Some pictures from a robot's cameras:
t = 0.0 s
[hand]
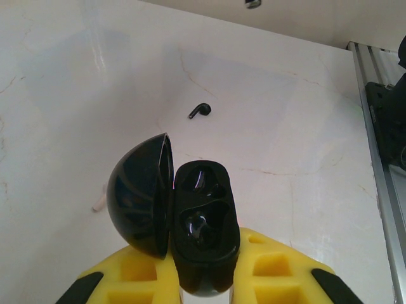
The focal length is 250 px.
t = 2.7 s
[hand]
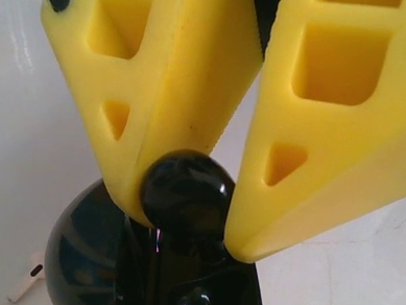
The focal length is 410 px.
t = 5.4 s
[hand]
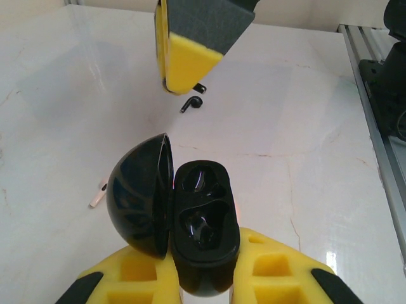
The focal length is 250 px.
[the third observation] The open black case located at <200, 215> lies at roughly 8.2 cm from the camera.
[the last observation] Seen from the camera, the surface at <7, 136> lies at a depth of 28.8 cm.
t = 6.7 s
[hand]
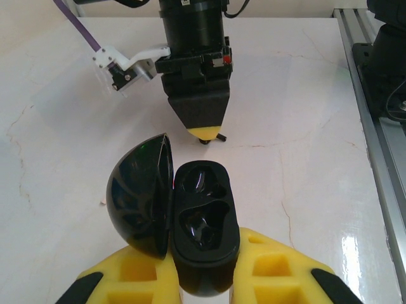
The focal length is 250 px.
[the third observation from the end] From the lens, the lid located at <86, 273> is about 6.4 cm away.
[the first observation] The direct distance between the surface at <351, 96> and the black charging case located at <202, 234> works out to 43.4 cm.
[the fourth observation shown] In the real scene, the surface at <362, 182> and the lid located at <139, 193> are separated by 25.1 cm, point to point.
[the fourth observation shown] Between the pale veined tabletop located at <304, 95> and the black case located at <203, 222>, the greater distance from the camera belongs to the pale veined tabletop.
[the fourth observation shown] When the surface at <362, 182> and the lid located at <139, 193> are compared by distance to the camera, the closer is the lid located at <139, 193>.
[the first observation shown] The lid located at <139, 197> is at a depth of 6.8 cm.
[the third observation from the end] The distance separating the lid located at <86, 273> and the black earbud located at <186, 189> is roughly 2.2 cm.
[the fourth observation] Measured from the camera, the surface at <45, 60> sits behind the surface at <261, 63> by 8.6 cm.
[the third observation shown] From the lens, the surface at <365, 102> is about 35.2 cm away.
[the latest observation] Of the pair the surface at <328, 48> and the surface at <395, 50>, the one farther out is the surface at <328, 48>.
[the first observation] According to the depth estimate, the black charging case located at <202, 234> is 7.6 cm from the camera.
